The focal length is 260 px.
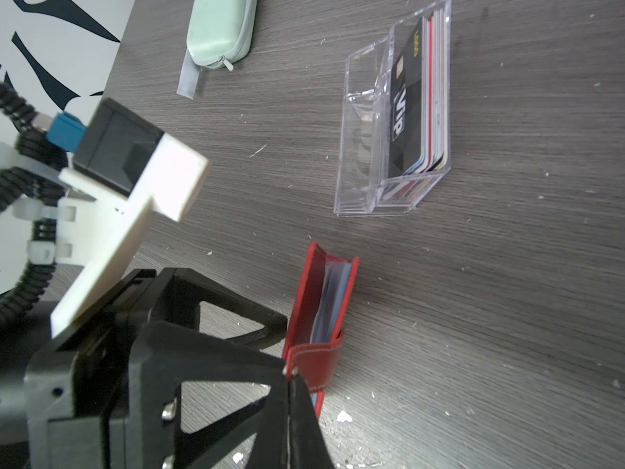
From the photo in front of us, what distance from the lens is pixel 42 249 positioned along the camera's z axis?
0.10 meters

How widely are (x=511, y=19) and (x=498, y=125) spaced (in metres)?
0.08

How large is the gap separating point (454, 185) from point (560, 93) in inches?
3.07

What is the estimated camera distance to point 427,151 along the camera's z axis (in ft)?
0.46

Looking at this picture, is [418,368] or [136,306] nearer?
[136,306]

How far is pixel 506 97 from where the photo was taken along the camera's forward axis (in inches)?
7.54

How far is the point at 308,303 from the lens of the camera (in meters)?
0.16

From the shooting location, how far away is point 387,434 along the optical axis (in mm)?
178

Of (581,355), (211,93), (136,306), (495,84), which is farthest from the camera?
(211,93)

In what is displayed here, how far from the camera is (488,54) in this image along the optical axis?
0.20 meters

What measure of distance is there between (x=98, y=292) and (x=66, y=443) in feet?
0.17

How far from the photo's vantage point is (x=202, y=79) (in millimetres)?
349

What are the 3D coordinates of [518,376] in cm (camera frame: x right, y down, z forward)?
(11.7, 7.6, 15.9)

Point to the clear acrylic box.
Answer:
(360, 134)

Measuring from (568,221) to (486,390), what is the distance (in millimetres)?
104

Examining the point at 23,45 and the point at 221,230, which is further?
the point at 23,45

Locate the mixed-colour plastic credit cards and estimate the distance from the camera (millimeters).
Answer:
(409, 110), 156 millimeters

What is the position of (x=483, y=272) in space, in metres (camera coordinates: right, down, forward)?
(0.108, 0.023, 0.176)

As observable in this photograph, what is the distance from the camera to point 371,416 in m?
0.18
